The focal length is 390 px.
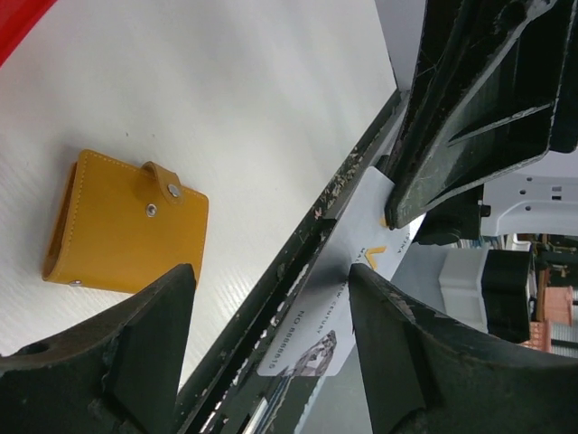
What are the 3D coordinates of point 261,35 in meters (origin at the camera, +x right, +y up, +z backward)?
(-0.026, 0.171, -0.367)

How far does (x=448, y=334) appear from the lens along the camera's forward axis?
77mm

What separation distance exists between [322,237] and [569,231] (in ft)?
0.826

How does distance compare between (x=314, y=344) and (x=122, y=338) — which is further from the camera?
(x=314, y=344)

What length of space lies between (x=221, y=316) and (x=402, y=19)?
57.6cm

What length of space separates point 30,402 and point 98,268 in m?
0.192

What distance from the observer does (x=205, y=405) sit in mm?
310

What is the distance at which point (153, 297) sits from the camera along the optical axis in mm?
99

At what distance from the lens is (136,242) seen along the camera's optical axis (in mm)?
244

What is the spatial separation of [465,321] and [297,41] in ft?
2.119

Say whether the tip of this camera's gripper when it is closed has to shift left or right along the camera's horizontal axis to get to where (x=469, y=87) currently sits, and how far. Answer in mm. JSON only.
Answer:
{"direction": "right", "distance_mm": 71}

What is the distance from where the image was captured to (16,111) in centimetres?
20.3

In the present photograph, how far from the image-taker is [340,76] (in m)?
0.491

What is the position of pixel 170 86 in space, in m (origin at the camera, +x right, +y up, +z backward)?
(-0.088, 0.096, -0.284)

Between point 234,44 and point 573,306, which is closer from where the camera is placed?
point 234,44

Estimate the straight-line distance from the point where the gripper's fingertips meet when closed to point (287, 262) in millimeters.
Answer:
253

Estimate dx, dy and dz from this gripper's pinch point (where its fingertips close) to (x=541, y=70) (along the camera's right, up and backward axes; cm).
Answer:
(10.6, 7.6, -0.6)

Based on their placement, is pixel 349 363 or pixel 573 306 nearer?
pixel 349 363

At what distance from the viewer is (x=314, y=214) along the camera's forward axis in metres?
0.440

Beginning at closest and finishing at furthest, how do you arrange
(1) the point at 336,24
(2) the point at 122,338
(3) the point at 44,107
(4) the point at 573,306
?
(2) the point at 122,338 < (3) the point at 44,107 < (1) the point at 336,24 < (4) the point at 573,306

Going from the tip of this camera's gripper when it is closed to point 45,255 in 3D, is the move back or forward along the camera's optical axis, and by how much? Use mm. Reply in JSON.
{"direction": "forward", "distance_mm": 65}

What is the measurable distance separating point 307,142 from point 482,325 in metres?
0.574

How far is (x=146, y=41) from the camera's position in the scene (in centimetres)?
26.8

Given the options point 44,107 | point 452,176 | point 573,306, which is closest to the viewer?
point 452,176

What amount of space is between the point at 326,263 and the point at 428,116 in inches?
2.66

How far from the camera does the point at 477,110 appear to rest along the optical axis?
0.507 ft

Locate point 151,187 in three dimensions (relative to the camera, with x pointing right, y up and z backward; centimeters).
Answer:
(-9.1, 1.9, -25.5)
